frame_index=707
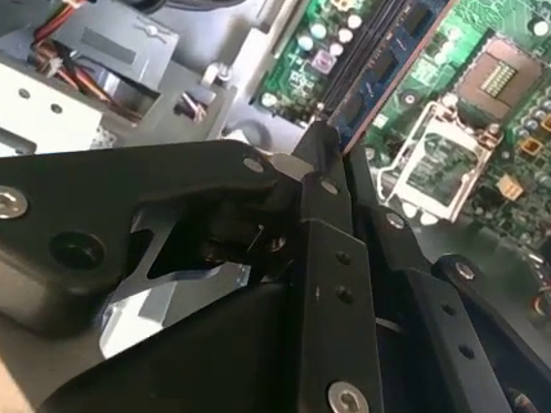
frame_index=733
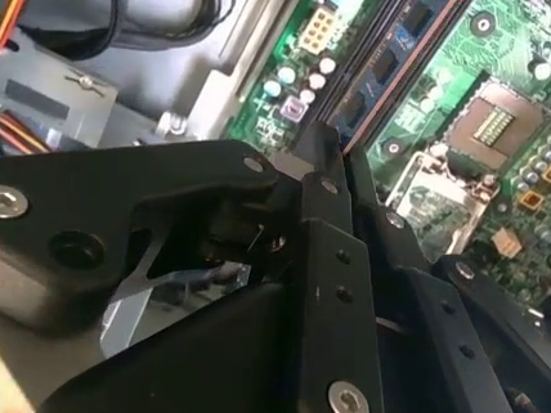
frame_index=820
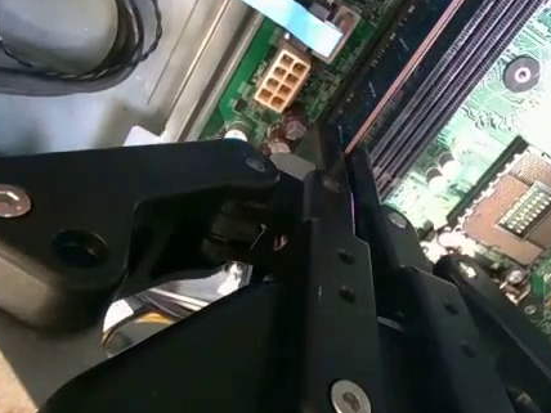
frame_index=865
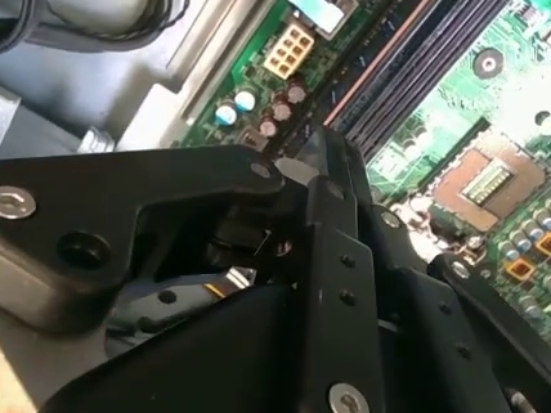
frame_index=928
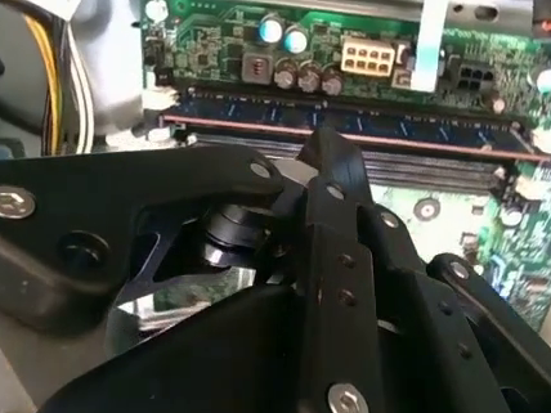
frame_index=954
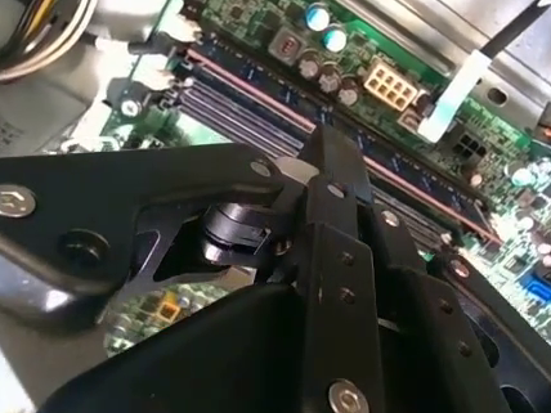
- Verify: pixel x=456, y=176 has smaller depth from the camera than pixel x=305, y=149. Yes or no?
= No.
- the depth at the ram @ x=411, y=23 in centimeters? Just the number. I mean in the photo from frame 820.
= 13.5
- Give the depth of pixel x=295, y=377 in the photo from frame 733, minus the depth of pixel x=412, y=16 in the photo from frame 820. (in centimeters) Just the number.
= -7.0
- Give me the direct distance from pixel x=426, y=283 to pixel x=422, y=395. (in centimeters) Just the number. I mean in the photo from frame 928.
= 2.4
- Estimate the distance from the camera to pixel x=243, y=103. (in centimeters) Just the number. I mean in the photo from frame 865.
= 19.4
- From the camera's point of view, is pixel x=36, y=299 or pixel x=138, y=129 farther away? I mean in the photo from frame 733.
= pixel x=138, y=129
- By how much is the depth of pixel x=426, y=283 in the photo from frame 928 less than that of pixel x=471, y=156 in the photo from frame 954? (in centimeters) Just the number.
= 10.1
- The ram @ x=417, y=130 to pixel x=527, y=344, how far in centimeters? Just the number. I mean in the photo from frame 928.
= 9.8
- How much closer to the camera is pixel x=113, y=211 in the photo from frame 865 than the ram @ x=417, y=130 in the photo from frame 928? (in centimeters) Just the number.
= 9.8
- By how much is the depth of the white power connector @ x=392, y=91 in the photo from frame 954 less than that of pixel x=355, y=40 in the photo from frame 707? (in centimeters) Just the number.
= 8.6
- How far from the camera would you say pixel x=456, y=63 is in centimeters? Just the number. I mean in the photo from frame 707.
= 28.3
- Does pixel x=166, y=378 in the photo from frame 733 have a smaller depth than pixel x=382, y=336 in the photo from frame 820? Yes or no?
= Yes.
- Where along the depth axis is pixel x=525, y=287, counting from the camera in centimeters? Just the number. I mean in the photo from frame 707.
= 31.8
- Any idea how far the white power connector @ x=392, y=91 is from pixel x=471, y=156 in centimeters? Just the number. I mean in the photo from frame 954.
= 4.2
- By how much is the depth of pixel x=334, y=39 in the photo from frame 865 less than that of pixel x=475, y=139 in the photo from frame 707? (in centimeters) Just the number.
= 11.8
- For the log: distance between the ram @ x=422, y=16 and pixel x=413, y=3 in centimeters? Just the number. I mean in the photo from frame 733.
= 0.7
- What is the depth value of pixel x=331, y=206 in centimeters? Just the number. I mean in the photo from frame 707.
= 11.2
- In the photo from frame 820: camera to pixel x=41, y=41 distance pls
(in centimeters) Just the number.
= 17.7
